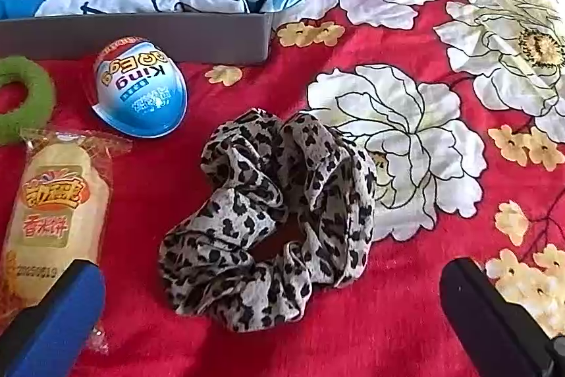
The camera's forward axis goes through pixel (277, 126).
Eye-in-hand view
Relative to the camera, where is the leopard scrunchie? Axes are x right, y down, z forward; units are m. (-0.002, 0.030, 0.165)
